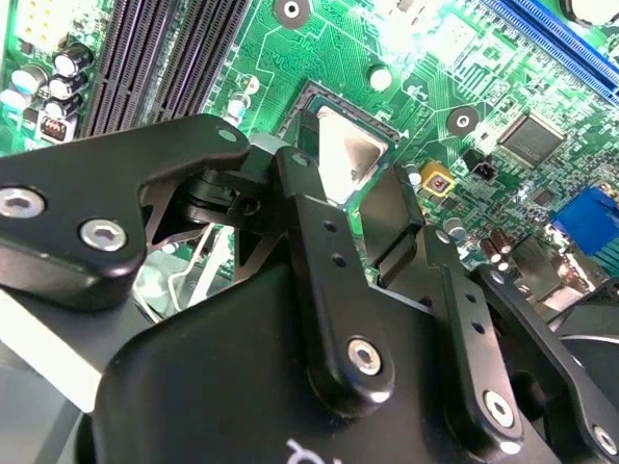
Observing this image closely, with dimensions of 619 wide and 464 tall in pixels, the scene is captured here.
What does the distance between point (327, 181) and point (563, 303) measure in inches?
4.43

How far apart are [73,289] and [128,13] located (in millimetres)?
106

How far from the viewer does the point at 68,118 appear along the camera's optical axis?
0.153 m

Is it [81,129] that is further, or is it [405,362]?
[81,129]

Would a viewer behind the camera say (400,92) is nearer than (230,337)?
No

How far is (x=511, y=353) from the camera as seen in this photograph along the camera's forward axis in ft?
0.368

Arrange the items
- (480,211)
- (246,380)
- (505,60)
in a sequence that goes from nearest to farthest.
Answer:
1. (246,380)
2. (505,60)
3. (480,211)

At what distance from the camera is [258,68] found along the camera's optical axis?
0.147m

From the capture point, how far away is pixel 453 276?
0.105 m

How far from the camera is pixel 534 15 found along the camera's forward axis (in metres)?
0.124

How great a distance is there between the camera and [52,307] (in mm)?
64

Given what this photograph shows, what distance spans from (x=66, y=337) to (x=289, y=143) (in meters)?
0.103

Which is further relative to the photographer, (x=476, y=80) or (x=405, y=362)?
(x=476, y=80)

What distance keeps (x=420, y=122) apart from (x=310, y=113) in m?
0.045

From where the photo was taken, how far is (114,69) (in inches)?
5.60

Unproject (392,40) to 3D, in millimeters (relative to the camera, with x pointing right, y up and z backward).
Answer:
(29, 66, -140)

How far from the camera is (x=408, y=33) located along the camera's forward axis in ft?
0.454

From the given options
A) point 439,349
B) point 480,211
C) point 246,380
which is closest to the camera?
point 246,380

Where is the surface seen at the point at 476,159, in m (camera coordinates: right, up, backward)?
(0.065, 0.028, -0.160)

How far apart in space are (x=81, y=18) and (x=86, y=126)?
37 millimetres

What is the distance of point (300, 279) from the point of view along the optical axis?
0.080 metres

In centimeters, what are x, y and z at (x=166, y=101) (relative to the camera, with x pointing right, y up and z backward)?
(-5.2, 4.8, -15.1)

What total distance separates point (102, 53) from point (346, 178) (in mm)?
98
